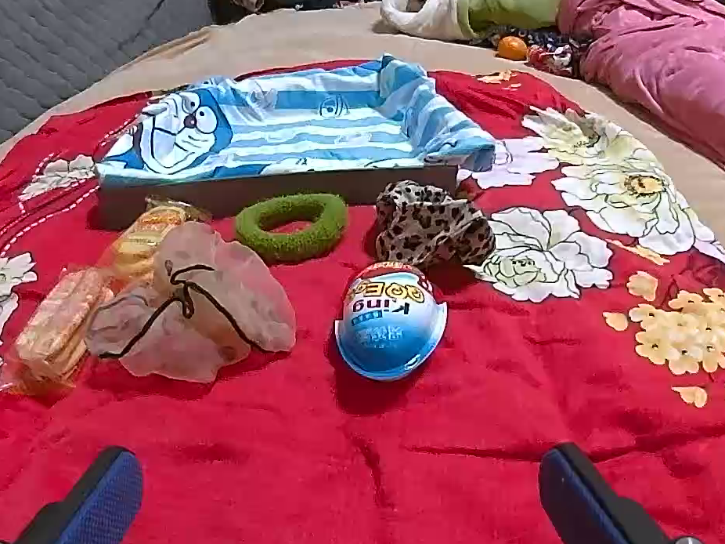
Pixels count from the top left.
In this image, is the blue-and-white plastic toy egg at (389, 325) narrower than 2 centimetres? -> Nope
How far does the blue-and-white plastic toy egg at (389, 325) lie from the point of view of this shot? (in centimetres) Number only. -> 20.5
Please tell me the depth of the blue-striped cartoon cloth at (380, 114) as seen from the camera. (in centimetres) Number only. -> 51.4
